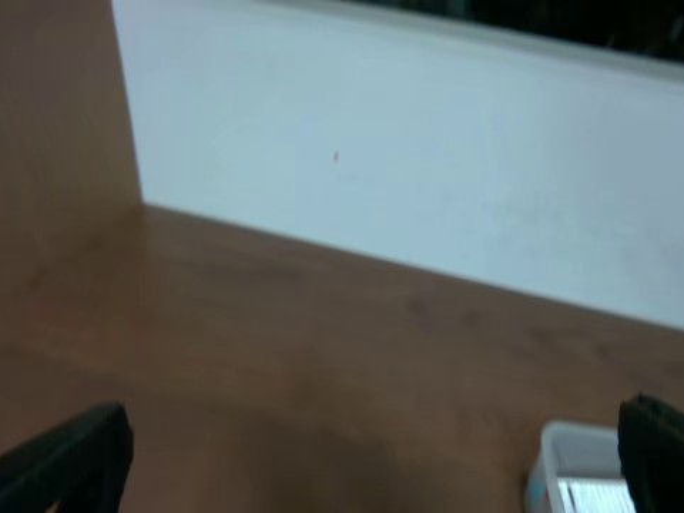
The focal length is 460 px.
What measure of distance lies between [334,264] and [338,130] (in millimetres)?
216

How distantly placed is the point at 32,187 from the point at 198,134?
0.783ft

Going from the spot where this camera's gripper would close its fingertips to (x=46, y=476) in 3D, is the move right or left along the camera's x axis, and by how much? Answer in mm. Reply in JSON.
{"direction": "left", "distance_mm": 52}

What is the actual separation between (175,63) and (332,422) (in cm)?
56.3

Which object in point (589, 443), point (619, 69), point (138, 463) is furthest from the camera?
point (619, 69)

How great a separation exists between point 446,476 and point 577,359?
284 mm

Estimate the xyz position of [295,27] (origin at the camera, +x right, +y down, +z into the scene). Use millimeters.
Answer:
(-61, -307, 629)

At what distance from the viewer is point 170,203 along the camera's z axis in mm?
872

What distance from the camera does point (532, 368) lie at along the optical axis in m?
0.608

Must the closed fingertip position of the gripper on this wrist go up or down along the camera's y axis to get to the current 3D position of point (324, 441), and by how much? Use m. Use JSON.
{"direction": "down", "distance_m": 0.166}

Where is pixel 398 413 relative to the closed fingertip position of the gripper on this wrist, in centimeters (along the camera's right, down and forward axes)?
(5.8, 15.0, 44.2)

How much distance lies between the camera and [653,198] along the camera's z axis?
0.595m

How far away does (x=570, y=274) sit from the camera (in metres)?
0.697

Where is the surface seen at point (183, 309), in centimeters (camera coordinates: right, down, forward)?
(-21.5, 7.3, 65.8)

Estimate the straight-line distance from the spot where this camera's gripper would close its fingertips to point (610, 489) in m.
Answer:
0.451

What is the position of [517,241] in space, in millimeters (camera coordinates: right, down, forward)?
(273, -23, 694)

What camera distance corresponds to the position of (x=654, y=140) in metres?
0.557

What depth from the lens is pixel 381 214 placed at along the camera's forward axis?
2.442 ft

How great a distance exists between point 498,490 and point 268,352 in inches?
12.41

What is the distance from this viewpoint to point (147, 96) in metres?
0.761

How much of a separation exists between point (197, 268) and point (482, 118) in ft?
1.566

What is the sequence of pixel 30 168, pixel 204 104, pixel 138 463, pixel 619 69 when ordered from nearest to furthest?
pixel 138 463
pixel 619 69
pixel 30 168
pixel 204 104

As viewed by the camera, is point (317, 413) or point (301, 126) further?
point (301, 126)

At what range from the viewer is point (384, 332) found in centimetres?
64.9

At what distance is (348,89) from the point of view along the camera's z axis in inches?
25.61

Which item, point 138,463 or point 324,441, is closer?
point 138,463

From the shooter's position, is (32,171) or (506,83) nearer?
(506,83)
